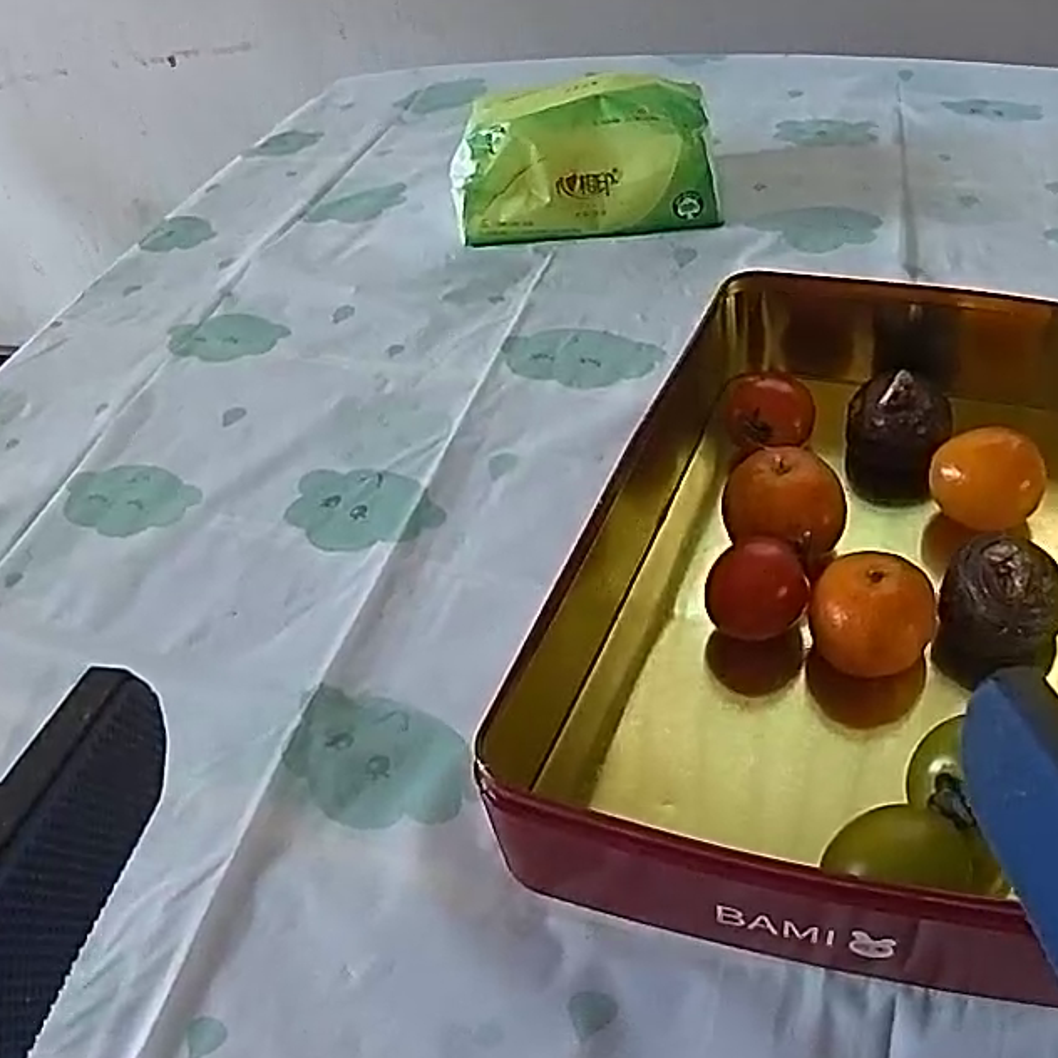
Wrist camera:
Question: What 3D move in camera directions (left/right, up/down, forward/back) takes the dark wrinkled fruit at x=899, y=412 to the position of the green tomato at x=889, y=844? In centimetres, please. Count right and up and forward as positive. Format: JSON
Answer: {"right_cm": -4.5, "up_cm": -9.6, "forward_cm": -14.0}

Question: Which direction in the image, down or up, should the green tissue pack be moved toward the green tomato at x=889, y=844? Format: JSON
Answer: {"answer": "down"}

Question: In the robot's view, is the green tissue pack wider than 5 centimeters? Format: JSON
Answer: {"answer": true}

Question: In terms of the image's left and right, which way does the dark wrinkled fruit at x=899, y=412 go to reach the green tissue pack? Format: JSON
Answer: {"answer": "left"}

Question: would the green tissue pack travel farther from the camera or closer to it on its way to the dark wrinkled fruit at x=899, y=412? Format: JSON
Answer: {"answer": "closer"}

